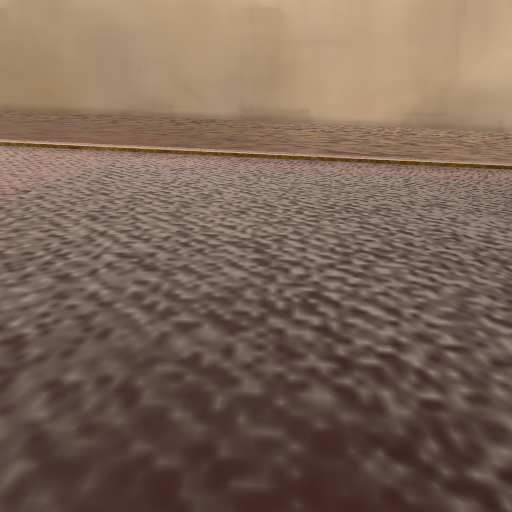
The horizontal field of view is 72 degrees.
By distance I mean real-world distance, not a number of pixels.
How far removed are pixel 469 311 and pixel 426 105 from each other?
218.2cm

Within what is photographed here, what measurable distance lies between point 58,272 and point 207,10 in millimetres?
2130

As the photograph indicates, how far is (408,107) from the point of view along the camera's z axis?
75.89 inches

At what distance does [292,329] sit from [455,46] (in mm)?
2272

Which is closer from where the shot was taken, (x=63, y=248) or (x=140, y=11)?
(x=63, y=248)

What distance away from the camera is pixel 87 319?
86 millimetres

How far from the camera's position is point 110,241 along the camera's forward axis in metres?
0.13

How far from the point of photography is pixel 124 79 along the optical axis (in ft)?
6.44

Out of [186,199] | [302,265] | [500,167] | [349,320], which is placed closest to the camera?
[349,320]

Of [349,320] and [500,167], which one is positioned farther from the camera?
[500,167]

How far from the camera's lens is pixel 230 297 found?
98mm

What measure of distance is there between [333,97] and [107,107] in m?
1.27

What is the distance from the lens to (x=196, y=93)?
1967mm

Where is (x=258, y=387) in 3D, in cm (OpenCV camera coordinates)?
(0.0, 2.5, 6.7)

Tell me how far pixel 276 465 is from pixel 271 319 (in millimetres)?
39

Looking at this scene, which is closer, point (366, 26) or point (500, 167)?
point (500, 167)

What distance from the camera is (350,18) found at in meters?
1.79

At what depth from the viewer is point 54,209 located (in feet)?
0.56

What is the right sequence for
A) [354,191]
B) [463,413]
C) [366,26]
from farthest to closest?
[366,26]
[354,191]
[463,413]

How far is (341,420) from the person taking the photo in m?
0.06

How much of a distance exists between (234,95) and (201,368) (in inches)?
82.60

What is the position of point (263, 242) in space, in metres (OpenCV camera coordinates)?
(0.003, -0.005, 0.139)

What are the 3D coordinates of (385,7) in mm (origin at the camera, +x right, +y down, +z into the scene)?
(644, -1237, 1762)
